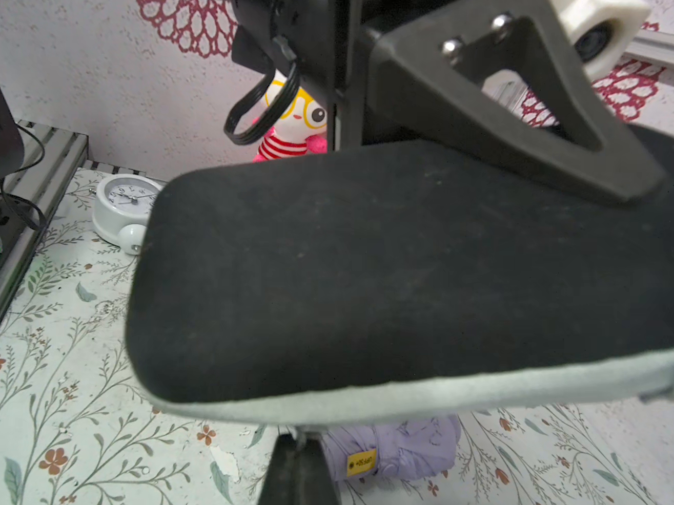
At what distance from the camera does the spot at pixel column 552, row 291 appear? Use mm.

85 millimetres.

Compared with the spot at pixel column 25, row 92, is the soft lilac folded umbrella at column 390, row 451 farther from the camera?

No.

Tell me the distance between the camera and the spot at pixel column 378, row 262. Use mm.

88 millimetres.

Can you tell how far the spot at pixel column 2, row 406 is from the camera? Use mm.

221 millimetres.

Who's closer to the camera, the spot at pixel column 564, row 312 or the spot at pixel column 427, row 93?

The spot at pixel column 564, row 312.

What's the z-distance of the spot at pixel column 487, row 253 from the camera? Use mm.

92 millimetres.

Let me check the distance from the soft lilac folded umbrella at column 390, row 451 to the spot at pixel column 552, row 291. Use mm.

260 millimetres.

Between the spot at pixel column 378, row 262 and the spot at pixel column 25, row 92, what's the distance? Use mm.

657 millimetres.

